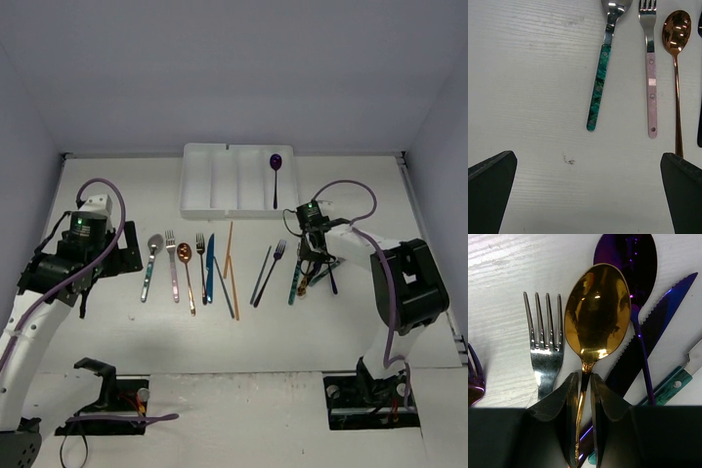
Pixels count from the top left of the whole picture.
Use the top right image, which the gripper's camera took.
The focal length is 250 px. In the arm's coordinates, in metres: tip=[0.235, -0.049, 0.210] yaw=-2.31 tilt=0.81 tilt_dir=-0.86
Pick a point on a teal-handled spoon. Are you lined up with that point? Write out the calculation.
Teal-handled spoon: at (612, 8)
Spot straight below the gripper: (576, 129)
Offset right in the picture ≈ 0.047 m
Offset up in the picture ≈ 0.156 m
Picture right, in the arm's axes = (cos(yaw), sin(yaw)) = (cos(-2.31), sin(-2.31)) = (-0.674, -0.739)
Picture up, in the arm's axes = (-sin(yaw), cos(yaw)) = (0.739, -0.674)
Move = offset right × picture right + offset up × picture up = 0.047 × (-0.674, -0.739) + 0.156 × (0.739, -0.674) = (0.084, -0.140) m
Goal = tip + move = (0.235, -0.049) + (0.084, -0.140) = (0.319, -0.189) m
Length of the move = √(0.084² + (-0.140)²) = 0.163 m
Lined up (within 0.02 m)? 0.163 ≥ 0.02, so no
